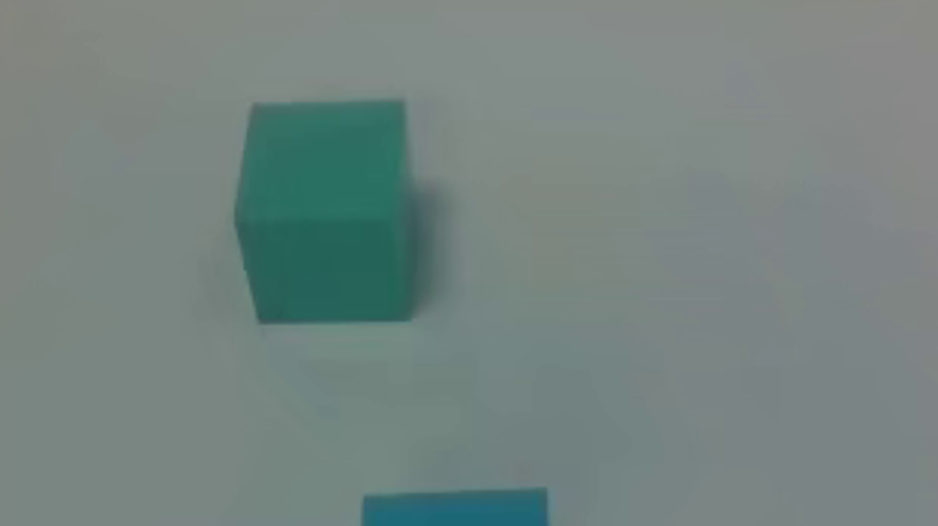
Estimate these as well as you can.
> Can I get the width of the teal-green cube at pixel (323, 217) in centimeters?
4.1 centimetres
